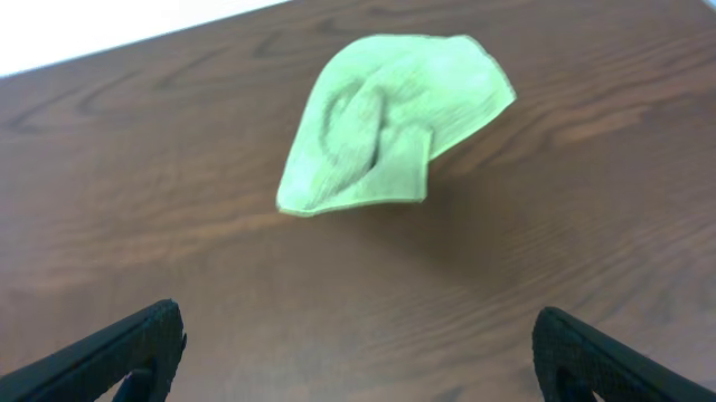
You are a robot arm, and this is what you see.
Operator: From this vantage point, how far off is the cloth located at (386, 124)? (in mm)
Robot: 376 mm
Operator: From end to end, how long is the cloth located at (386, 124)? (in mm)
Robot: 273 mm
